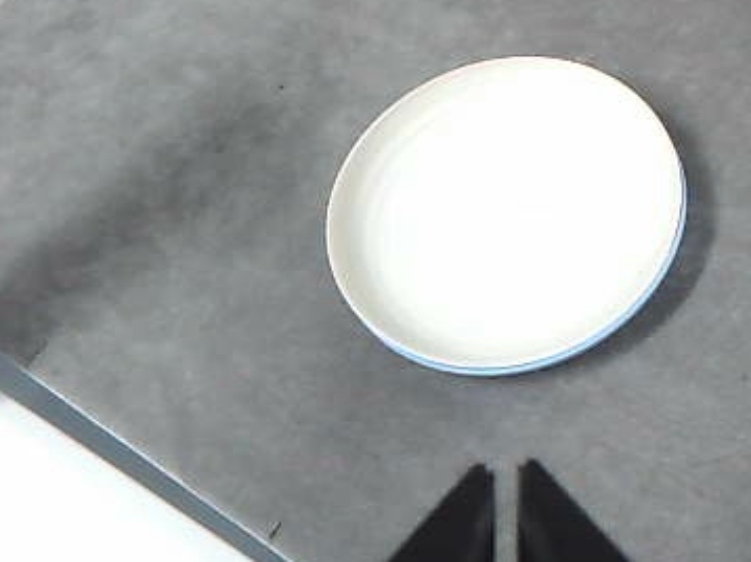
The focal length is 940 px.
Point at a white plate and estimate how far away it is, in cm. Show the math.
Location: (506, 212)
Opposite edges: (344, 296), (666, 135)
Span in pixels = sqrt((666 - 344)^2 + (296 - 135)^2) = 360 px
Physical span ≈ 20.1 cm
Distance from the camera = focal length * physical span / span in pixels = 940 * 20.1 / 360 = 52.5 cm
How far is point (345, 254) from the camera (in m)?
0.55
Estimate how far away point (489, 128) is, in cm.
57.9
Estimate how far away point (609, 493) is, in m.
0.45
